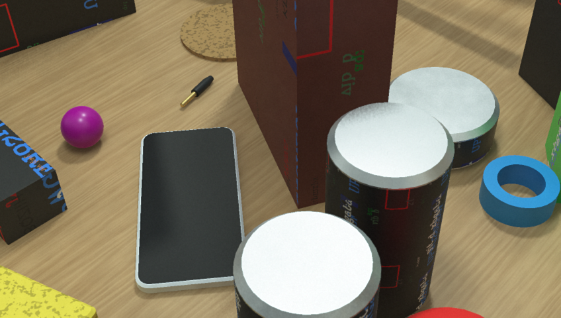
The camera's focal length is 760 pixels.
In this photo, of the phone near <188, 210> and the can near <392, 193>, the more distant one is the phone.
The distance from the camera to pixel <430, 51> is 25.9 inches.
The camera is separated from the plug near <198, 90> by 24.2 inches.
The distance between the lens and pixel <161, 257> is 19.2 inches.
Pixel <478, 294> appears at a camera distance of 18.6 inches.
Between pixel <190, 246> and pixel <425, 172>, the object deeper in the scene is pixel <190, 246>.
The distance from the plug near <198, 90> to pixel <478, 294> is 10.8 inches.
The camera sees pixel <346, 20> at a depth of 17.0 inches.
